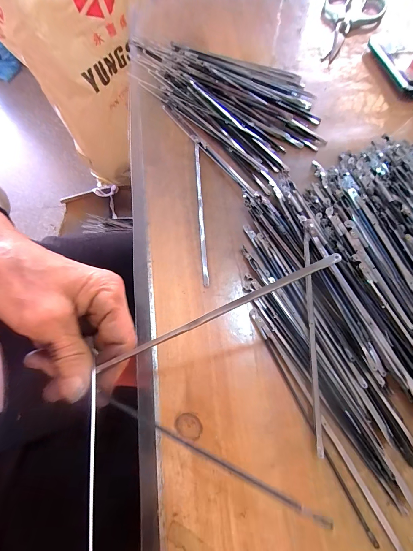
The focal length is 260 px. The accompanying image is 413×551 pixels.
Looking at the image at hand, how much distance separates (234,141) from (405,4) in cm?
45.1

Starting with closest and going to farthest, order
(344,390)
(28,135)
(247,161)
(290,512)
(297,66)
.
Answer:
1. (290,512)
2. (344,390)
3. (247,161)
4. (297,66)
5. (28,135)

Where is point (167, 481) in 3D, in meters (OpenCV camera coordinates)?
(-0.026, 0.142, 0.186)

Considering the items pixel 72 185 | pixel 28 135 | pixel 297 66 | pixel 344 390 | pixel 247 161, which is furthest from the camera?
pixel 28 135

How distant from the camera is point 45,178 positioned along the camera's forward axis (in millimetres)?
1156

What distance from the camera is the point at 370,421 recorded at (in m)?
0.20

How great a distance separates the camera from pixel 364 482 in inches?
7.18

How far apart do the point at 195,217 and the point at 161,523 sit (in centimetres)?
24.2

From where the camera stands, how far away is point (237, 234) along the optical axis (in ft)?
0.87

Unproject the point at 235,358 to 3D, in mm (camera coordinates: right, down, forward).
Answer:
(24, 68, 219)

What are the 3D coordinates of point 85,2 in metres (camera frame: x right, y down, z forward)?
(-0.268, -0.608, 0.587)

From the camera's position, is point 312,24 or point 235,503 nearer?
point 235,503

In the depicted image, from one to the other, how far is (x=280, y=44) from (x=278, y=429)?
1.700 ft

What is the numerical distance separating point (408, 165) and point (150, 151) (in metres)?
0.27

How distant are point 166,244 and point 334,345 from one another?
17.5cm

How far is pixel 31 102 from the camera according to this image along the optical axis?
1.36 m

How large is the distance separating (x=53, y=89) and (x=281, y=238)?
0.75m

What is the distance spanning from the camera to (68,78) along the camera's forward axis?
0.64m

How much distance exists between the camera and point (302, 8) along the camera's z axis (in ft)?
1.41

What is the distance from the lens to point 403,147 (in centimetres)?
26.4

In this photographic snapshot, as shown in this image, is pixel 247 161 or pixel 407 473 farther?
pixel 247 161

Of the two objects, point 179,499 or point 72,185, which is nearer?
point 179,499

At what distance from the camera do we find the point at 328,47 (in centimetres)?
38.9
